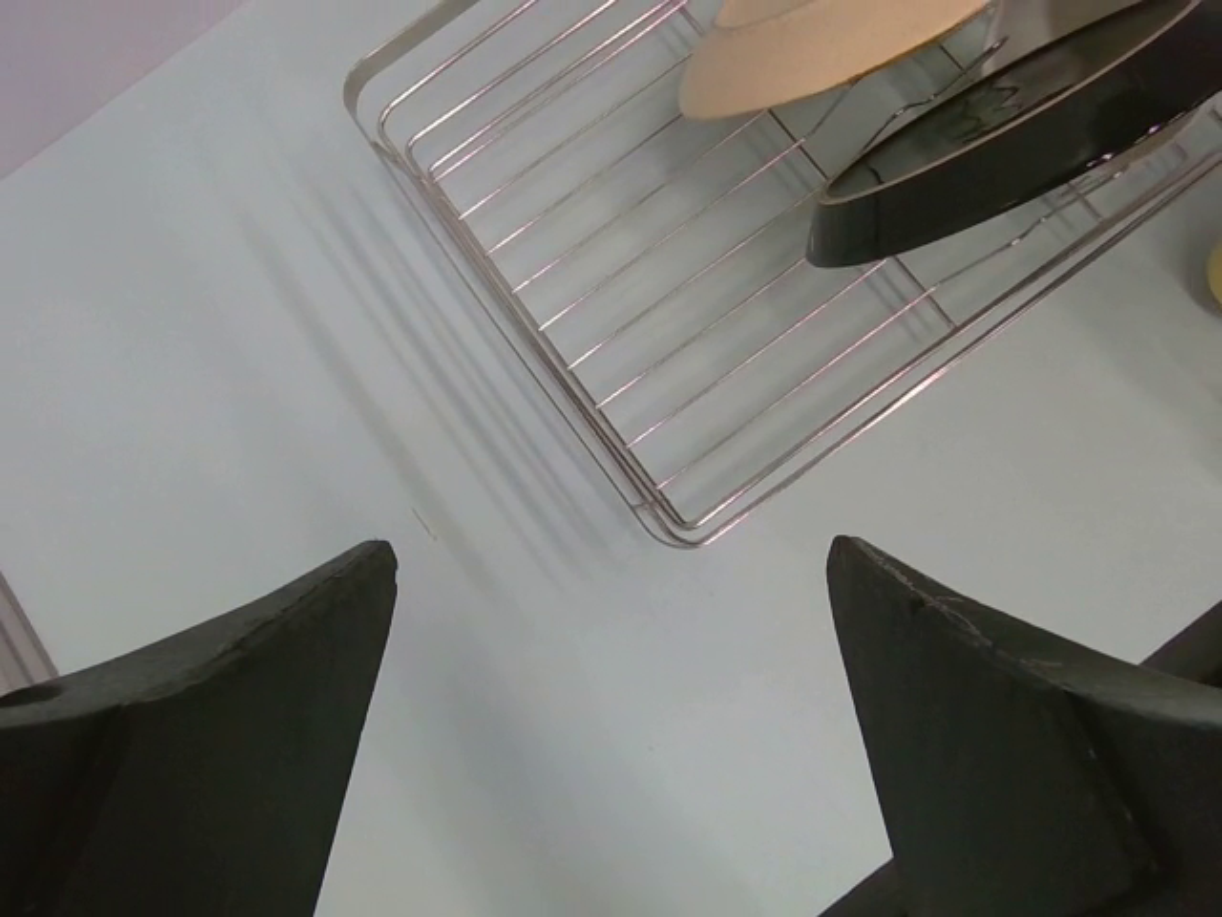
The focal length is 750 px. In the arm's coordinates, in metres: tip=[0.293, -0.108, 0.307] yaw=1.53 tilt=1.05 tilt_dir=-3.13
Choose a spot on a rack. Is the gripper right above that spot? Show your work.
Rack: pixel (573, 287)
Going straight down, the gripper lands at: (662, 578)
Gap right in the image ≈ -0.053 m
Gap up in the image ≈ 0.182 m
Image right, in the arm's axes = (cos(yaw), sin(yaw)) = (cos(1.53), sin(1.53)) = (0.041, 0.999)
Image up, in the arm's axes = (-sin(yaw), cos(yaw)) = (-0.999, 0.041)
Move = gap right × image right + gap up × image up = -0.053 × (0.041, 0.999) + 0.182 × (-0.999, 0.041) = (-0.184, -0.045) m
Goal = tip + move = (0.293, -0.108) + (-0.184, -0.045) = (0.109, -0.153) m
Length of the move = √((-0.184)² + (-0.045)²) = 0.189 m
Lined up (within 0.02 m)? 0.189 ≥ 0.02, so no
